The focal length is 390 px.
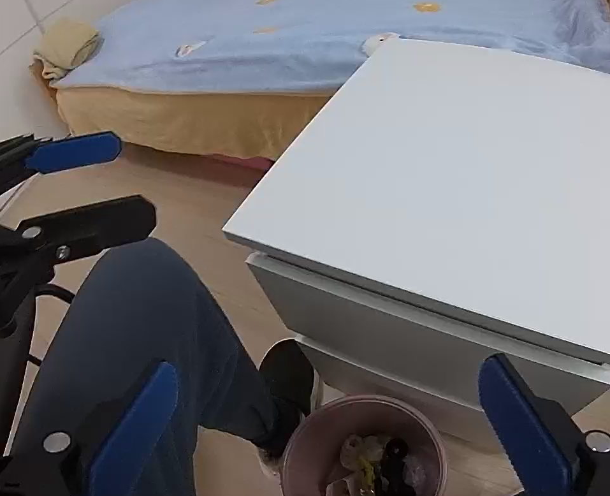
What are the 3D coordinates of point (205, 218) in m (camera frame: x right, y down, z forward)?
(-0.288, -0.084, 1.108)

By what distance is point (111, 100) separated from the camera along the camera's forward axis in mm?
1076

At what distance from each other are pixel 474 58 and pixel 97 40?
4.703 ft

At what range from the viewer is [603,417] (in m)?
0.513

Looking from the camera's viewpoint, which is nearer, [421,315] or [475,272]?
[475,272]

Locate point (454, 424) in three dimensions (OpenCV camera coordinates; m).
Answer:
(0.212, 0.254, 0.492)

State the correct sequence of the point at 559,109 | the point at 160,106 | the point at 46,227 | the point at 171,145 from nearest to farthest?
1. the point at 46,227
2. the point at 559,109
3. the point at 160,106
4. the point at 171,145

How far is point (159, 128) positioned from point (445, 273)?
1029 mm

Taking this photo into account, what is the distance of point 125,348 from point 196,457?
1.785 ft

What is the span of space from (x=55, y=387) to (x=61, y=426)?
0.031m

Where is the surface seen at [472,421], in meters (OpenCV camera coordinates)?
(0.214, 0.225, 0.438)

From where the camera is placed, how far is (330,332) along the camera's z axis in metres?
0.415

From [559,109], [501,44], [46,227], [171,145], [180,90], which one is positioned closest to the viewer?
[46,227]

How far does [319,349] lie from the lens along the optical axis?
0.491m

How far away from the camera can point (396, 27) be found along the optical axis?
2.126 feet

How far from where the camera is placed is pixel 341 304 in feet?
1.103

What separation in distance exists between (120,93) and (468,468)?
1.265 metres

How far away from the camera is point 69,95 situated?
1.229m

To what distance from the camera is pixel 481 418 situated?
408 millimetres

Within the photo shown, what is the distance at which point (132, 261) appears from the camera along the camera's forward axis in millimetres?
319

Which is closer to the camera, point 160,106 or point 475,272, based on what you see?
point 475,272

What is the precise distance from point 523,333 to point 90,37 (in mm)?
1635

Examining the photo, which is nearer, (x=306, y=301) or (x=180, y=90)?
(x=306, y=301)
